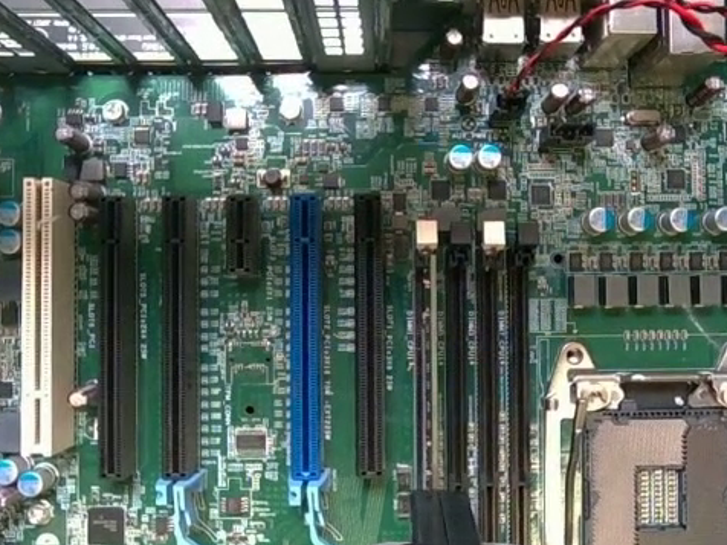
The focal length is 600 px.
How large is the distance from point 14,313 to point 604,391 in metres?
0.194

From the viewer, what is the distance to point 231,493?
19.7 cm

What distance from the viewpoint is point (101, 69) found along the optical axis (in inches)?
7.99

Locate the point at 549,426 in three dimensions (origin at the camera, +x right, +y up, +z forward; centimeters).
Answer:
(6.1, -5.1, 19.4)

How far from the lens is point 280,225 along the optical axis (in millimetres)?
201

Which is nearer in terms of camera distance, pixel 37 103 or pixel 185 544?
pixel 185 544

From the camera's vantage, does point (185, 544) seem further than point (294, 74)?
No

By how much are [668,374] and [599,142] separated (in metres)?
0.080

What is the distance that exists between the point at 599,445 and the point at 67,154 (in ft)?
0.656

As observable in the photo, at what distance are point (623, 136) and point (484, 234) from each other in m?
0.064

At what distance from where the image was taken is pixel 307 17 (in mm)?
166

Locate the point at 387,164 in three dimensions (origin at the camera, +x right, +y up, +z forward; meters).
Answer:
(0.008, 0.036, 0.201)

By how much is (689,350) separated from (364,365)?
10.8cm

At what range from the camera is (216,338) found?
20.0 cm

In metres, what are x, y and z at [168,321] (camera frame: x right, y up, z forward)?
(-0.062, -0.016, 0.196)

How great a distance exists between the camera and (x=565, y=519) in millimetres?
191

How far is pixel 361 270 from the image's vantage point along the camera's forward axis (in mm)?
196

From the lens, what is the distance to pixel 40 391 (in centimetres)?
18.6

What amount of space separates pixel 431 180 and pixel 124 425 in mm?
127

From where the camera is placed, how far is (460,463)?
194 millimetres
